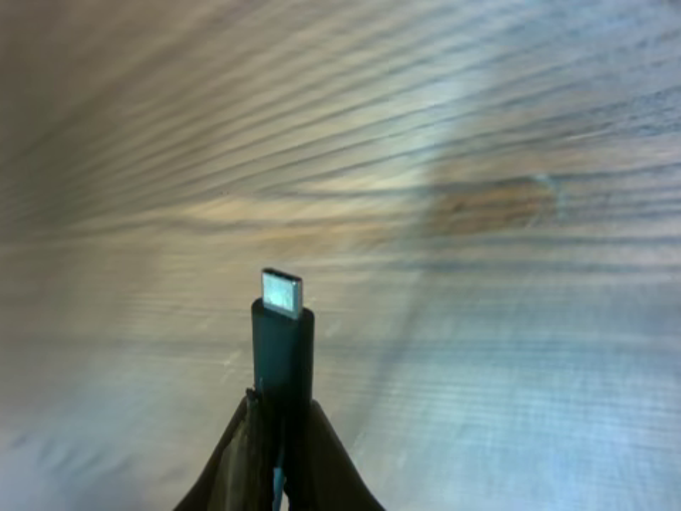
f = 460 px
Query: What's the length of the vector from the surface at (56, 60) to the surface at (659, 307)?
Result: Approx. 297 millimetres.
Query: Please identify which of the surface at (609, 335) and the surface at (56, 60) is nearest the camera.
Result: The surface at (609, 335).
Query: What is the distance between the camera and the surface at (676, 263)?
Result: Approx. 161 millimetres.
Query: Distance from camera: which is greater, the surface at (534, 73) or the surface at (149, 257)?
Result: The surface at (149, 257).
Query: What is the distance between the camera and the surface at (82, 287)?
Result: Approx. 274 millimetres.
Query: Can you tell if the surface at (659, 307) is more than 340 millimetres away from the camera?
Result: No.
